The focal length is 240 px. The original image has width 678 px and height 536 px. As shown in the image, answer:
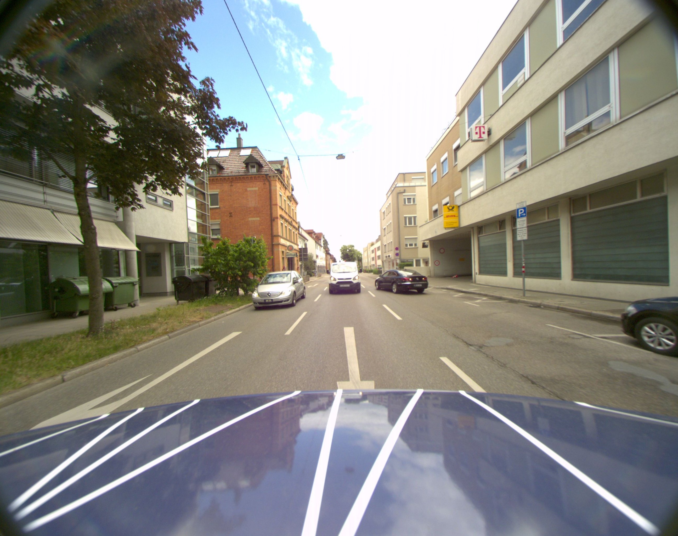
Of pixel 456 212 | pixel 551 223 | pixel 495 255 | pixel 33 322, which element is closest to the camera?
pixel 33 322

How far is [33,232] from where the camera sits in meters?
7.59

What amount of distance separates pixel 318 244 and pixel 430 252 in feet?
141

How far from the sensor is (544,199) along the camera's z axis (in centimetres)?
989

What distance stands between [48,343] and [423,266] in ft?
101

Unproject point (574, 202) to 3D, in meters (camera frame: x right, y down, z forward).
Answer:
(9.50, -2.74, 9.65)

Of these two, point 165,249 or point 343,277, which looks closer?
point 343,277

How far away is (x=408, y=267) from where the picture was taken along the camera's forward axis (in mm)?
25881

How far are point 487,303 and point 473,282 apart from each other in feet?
26.4

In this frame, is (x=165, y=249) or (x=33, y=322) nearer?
(x=33, y=322)

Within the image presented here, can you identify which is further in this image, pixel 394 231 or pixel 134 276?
pixel 394 231

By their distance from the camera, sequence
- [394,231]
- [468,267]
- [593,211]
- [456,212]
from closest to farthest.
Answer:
[593,211] → [456,212] → [468,267] → [394,231]

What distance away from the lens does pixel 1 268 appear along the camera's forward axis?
779 cm

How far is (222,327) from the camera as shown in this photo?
25.4 feet

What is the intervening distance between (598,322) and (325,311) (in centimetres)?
819

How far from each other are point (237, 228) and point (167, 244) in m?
9.22

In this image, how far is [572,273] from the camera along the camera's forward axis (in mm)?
9827

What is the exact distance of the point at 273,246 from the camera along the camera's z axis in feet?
80.7

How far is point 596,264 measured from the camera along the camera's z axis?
900 centimetres

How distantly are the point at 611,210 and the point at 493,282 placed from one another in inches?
287

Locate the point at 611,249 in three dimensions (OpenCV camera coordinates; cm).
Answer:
(952, -73, 837)

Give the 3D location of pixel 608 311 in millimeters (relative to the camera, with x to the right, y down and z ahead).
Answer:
(8242, 1237, 7327)

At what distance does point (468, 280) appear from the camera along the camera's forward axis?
20.5 m
